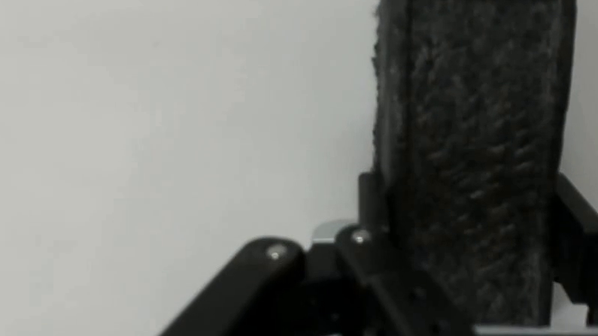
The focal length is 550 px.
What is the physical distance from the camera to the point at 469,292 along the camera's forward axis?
0.15 m

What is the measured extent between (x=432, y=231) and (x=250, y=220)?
73 mm

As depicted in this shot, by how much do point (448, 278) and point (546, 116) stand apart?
0.170ft

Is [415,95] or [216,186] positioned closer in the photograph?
[415,95]

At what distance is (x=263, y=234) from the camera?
0.20 metres

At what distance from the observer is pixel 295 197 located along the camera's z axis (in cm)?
19.4

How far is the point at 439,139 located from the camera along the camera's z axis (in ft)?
0.47

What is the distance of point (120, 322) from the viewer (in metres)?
0.21

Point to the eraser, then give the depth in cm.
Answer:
[479,84], 13.8 cm

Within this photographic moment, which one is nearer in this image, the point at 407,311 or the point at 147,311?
the point at 407,311

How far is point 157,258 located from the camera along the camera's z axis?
0.20m

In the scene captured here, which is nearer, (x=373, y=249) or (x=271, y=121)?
(x=373, y=249)

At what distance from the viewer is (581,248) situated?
127 millimetres

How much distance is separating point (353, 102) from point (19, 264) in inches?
5.21

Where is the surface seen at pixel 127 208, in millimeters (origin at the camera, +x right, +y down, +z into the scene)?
(-59, 14, 199)

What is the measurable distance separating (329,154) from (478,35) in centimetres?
7.0

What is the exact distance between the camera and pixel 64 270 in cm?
20.9

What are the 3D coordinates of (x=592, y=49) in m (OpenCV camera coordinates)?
(0.097, -0.039, 0.172)
